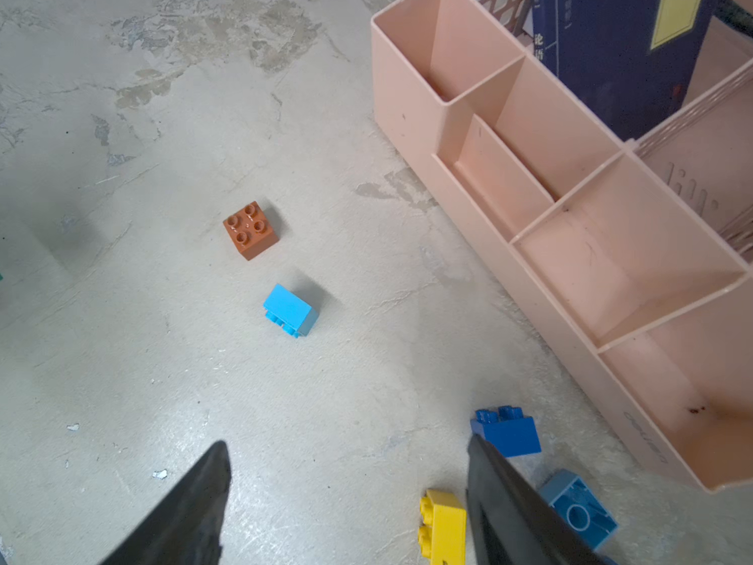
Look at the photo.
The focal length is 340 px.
(1) From fingertips to the dark blue brick seen at (506, 431), what's the distance, in mm? A rough figure will do.
Solution: ~155 millimeters.
(2) From fingertips to the yellow brick seen at (444, 531), what's the distance, in mm? A rough figure will do.
Solution: ~147 millimeters.
